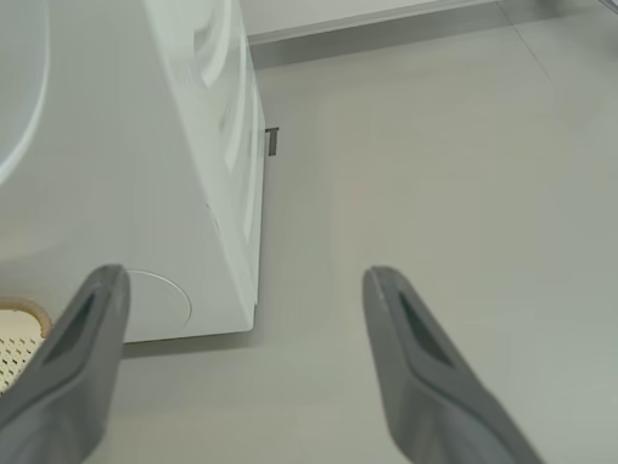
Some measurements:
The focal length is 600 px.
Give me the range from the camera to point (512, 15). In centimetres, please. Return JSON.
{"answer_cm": 120.5}
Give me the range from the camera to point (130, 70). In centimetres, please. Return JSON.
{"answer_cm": 43.6}
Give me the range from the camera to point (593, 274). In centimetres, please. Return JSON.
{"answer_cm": 68.3}
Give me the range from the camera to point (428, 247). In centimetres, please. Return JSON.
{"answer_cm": 74.8}
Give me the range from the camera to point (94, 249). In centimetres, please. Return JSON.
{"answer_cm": 54.0}
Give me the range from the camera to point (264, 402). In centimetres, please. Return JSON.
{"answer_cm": 59.7}
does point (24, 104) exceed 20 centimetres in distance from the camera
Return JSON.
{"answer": true}
